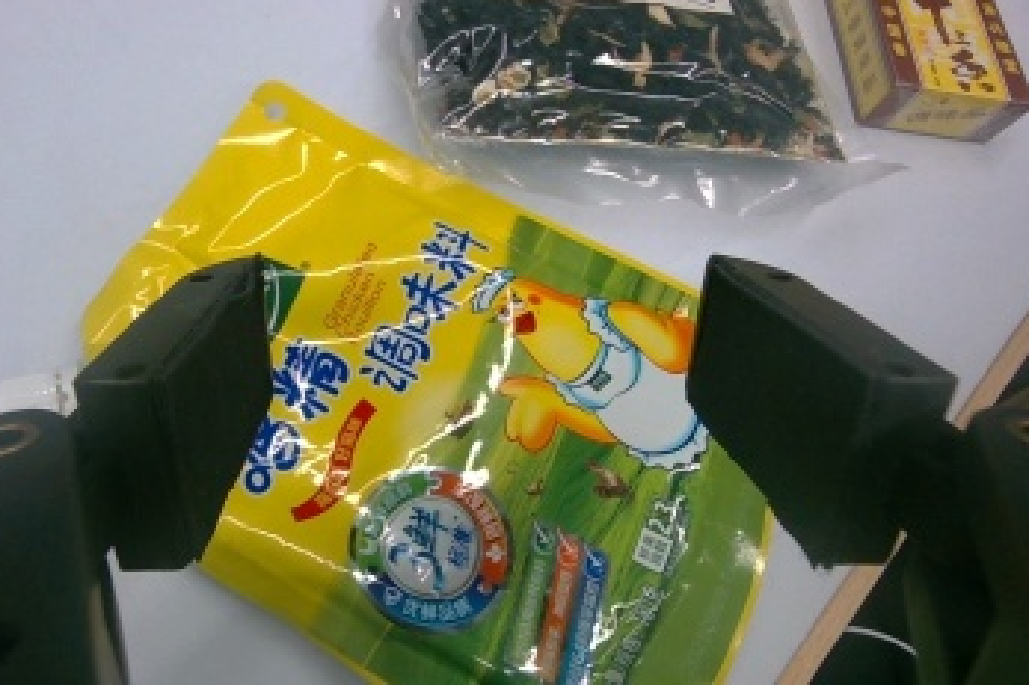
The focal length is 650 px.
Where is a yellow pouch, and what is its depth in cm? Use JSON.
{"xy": [496, 523], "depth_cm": 16.4}
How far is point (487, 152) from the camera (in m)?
0.240
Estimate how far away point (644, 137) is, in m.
0.231
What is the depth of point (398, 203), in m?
0.214
